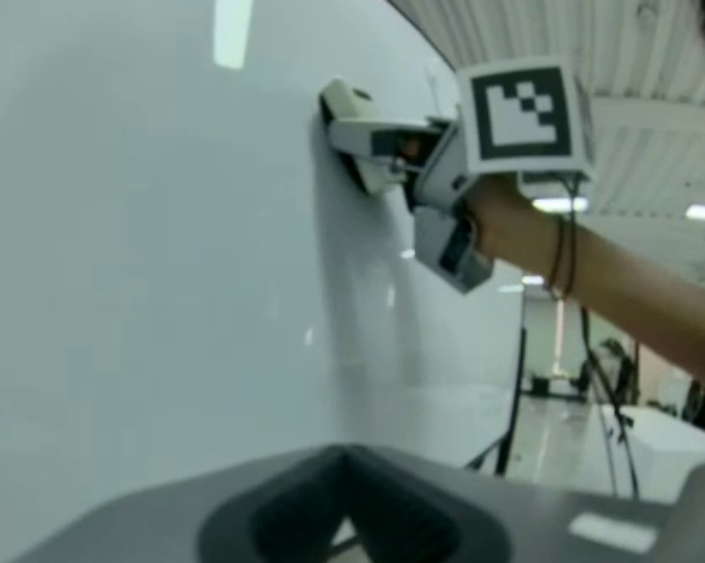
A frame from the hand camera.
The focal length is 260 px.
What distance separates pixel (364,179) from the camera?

About 230 millimetres.

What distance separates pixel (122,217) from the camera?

About 129 millimetres.

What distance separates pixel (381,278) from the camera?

About 275 millimetres.

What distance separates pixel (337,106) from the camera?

About 216 millimetres.

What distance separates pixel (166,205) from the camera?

About 148 millimetres.

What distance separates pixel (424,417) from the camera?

About 314 millimetres.

